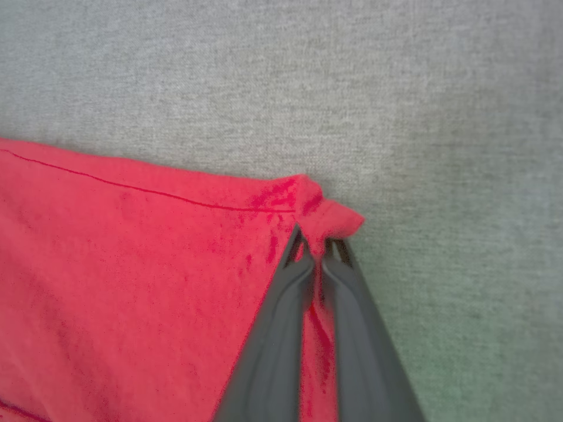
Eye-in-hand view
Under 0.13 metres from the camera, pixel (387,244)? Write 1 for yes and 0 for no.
1

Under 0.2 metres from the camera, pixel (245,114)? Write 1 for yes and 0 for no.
1

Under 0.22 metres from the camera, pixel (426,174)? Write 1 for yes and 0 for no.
1

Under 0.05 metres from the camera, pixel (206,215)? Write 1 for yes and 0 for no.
0

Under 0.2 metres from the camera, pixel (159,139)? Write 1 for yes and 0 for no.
1

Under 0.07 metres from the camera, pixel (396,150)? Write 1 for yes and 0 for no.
0

